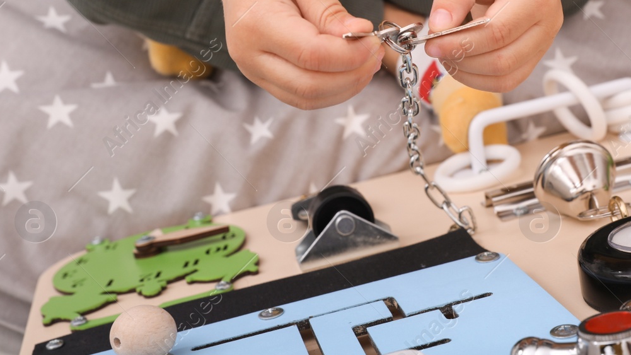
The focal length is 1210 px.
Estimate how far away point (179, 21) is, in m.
0.69
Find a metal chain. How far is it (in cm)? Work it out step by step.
Pixel: (414, 132)
Edge pixels: (392, 37), (467, 231)
Span in the image = sqrt((467 - 392)**2 + (231 - 37)**2) = 208 px
Real span ~ 8.6 cm
Distance from the camera = focal length * real span / span in the image = 1210 * 8.6 / 208 = 50.0 cm
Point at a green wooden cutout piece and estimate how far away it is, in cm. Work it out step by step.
Pixel: (145, 272)
Edge pixels: (40, 309), (250, 250)
Span in the image = sqrt((250 - 40)**2 + (309 - 250)**2) = 218 px
Real span ~ 10.4 cm
Distance from the camera = focal length * real span / span in the image = 1210 * 10.4 / 218 = 57.7 cm
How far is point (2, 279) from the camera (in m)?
0.62
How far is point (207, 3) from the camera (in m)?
0.68
